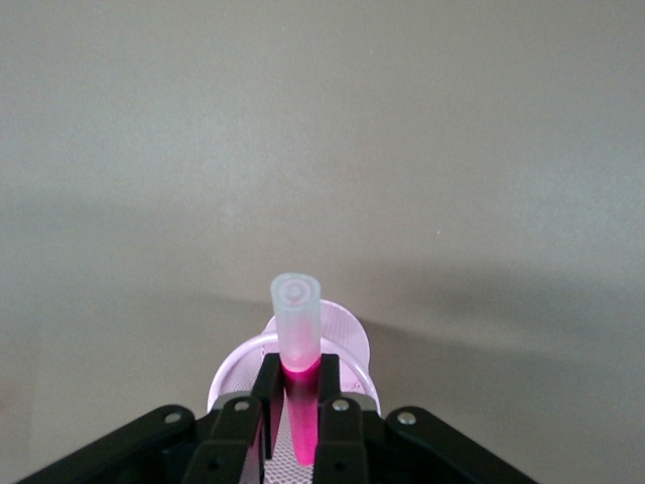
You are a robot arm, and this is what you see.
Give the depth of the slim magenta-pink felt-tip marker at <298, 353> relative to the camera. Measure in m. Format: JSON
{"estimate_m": 0.133}

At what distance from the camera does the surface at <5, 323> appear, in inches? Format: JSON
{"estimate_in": 12.5}

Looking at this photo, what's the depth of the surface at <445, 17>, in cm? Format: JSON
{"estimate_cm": 26.8}

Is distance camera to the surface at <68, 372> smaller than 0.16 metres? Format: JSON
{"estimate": false}

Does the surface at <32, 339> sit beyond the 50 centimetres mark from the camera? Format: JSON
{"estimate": false}

